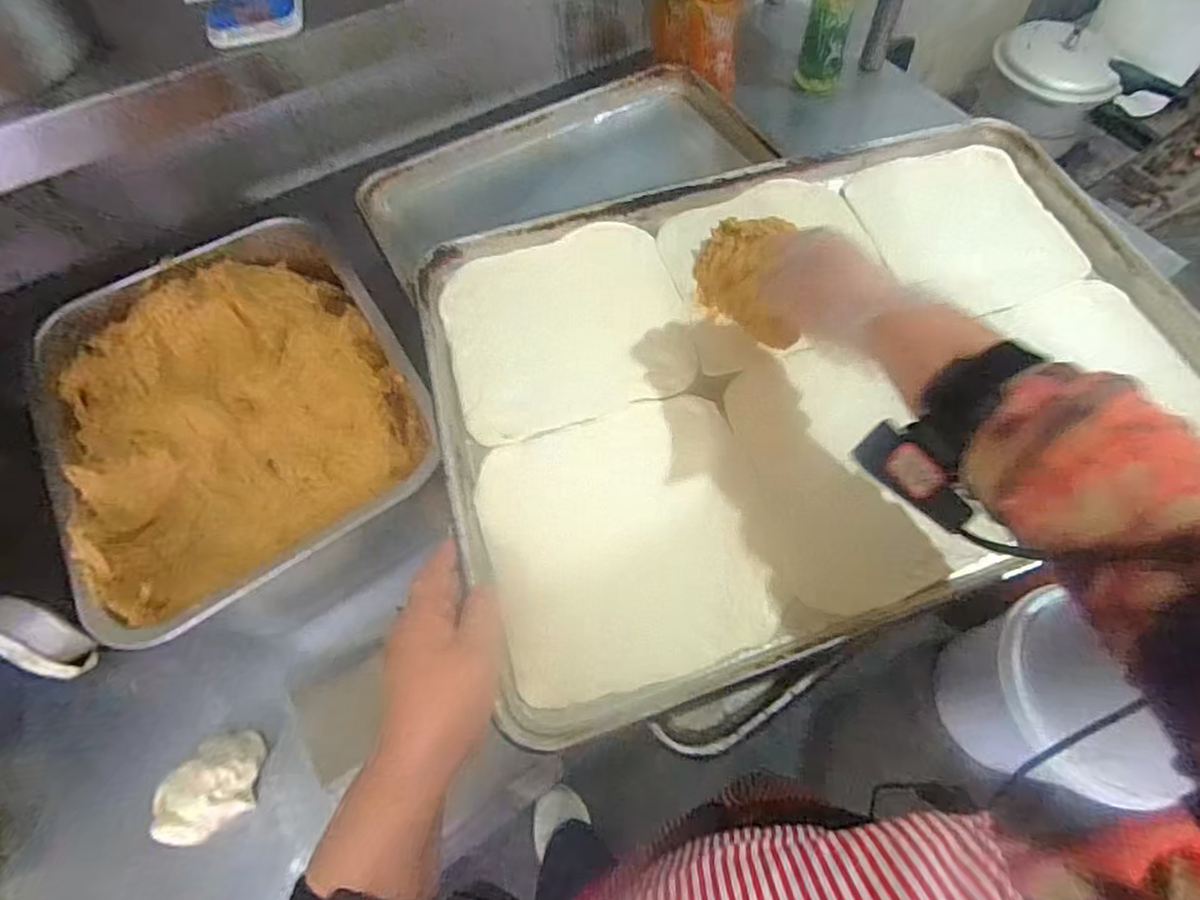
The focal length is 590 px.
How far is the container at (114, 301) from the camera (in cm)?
54.0
